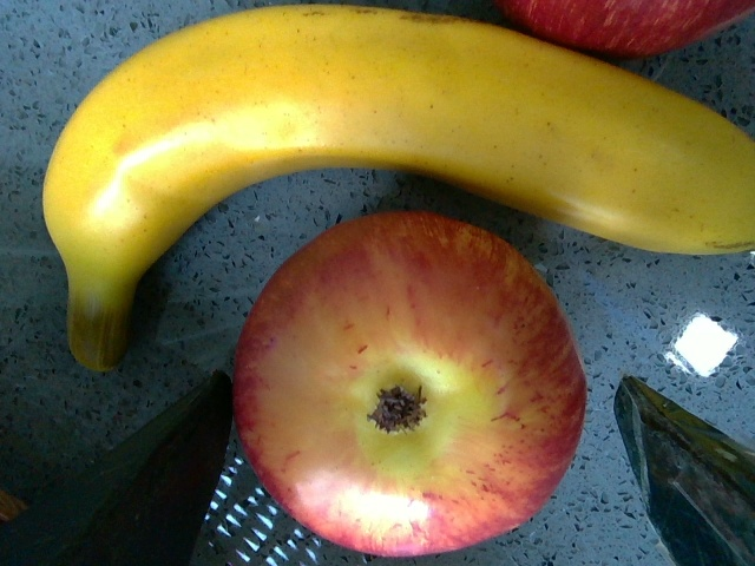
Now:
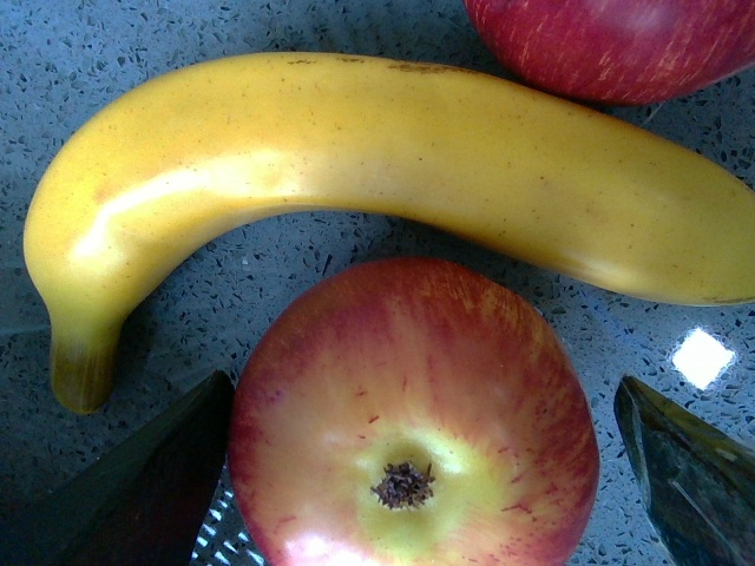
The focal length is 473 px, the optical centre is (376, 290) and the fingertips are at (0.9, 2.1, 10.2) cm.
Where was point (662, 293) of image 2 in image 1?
[664, 239]
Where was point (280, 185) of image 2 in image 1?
[295, 135]
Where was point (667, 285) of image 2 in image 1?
[668, 231]
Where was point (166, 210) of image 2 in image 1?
[184, 162]
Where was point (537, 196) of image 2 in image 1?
[544, 142]
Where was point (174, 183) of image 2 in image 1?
[191, 134]
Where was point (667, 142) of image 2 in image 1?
[669, 90]
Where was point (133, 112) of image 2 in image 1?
[152, 65]
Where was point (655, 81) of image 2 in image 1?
[658, 25]
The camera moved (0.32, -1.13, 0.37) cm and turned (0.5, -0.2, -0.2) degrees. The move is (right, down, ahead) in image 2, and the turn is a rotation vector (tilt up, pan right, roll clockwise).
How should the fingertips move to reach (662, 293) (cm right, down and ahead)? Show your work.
In image 1: (664, 239)
Lens distortion: small
Corrected for the turn = (664, 239) rotated by (-0.5, 0.2, 0.2) degrees = (666, 244)
Parallax in y = 244 - 293 = -49 px
Pixels from centre = 244 - 290 = -46 px
Depth = (focal length · move down - pixels from centre · move ahead) / parallax = (473 · (-1.13) - (-46) · 0.37) / (-49) = (-534.49 - (-17.02)) / (-49) = -517.47 / (-49) = 10.6 cm
Right of the camera = (x - centre x) · depth / focal length = (662 - 376) · 10.6 / 473 = 6.4 cm
Down from the camera = (y - centre y) · depth / focal length = (293 - 290) · 10.6 / 473 = 0.1 cm
From the fingertips = (right, down, depth) - fingertips = (6.4, 0.1, 10.6) - (0.9, 2.1, 10.2) = (5.5, -2.0, 0.4) cm
Between the fingers? no
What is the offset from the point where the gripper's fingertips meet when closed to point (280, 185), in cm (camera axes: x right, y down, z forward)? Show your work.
In image 1: (295, 135)
Lens distortion: small
Corrected for the turn = (295, 135) rotated by (-0.5, 0.2, 0.2) degrees = (297, 139)
Parallax in y = 139 - 185 = -46 px
Pixels from centre = 139 - 290 = -151 px
Depth = (focal length · move down - pixels from centre · move ahead) / parallax = (473 · (-1.13) - (-151) · 0.37) / (-46) = (-534.49 - (-55.87)) / (-46) = -478.62 / (-46) = 10.4 cm
Right of the camera = (x - centre x) · depth / focal length = (280 - 376) · 10.4 / 473 = -2.1 cm
Down from the camera = (y - centre y) · depth / focal length = (185 - 290) · 10.4 / 473 = -2.3 cm
From the fingertips = (right, down, depth) - fingertips = (-2.1, -2.3, 10.4) - (0.9, 2.1, 10.2) = (-3.0, -4.4, 0.2) cm
Between the fingers? no
